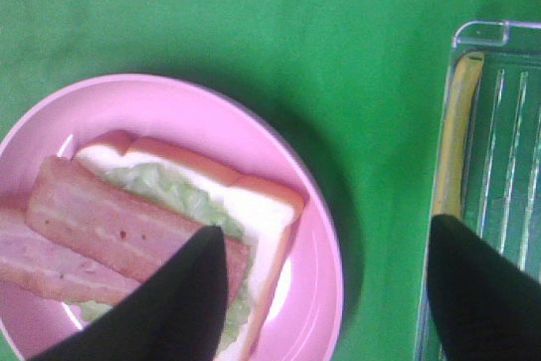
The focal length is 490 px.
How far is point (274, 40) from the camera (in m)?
0.275
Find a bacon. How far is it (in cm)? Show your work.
Position in the image: (104, 222)
Endpoints: (91, 256), (124, 191)
Size in the image = √((124 - 91)² + (256 - 191)²) = 73 px
Physical size ≈ 3.9 cm
Depth = focal length × physical size / size in the image = 490 × 3.9 / 73 = 26.2 cm
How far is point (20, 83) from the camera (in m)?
0.301
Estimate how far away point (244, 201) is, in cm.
26.2
